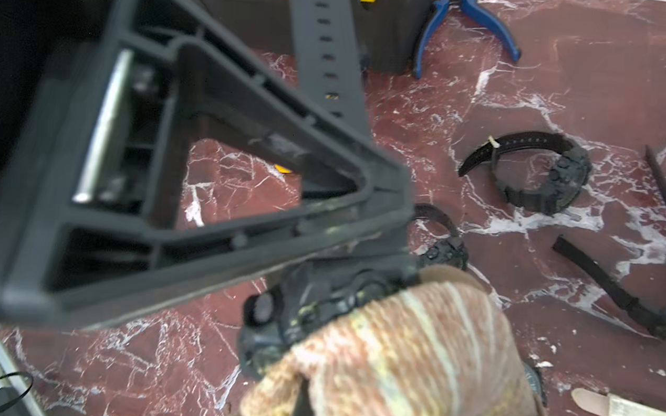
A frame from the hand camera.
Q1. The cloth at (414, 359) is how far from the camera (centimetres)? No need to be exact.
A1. 8 cm.

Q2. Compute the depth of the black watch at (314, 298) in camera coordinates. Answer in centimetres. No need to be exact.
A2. 9 cm.

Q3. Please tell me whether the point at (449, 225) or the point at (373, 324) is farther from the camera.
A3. The point at (449, 225).

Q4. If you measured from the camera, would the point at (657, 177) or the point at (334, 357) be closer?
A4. The point at (334, 357).

